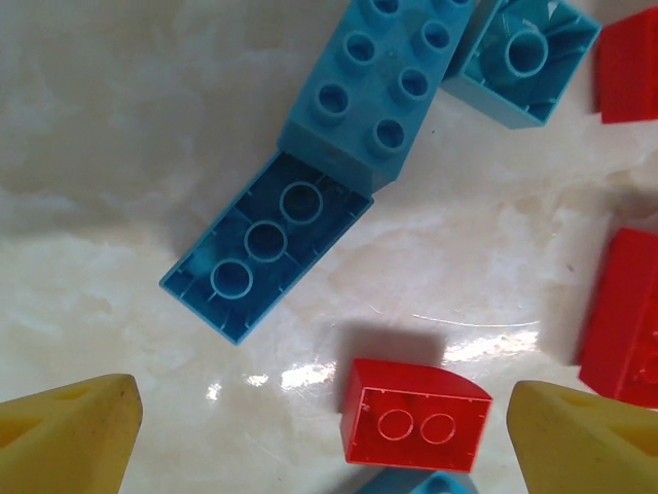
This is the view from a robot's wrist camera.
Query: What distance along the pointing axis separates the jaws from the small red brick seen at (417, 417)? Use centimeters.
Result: 3.5 cm
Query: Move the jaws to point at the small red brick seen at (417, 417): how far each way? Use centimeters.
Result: right 3.4 cm, down 4.6 cm
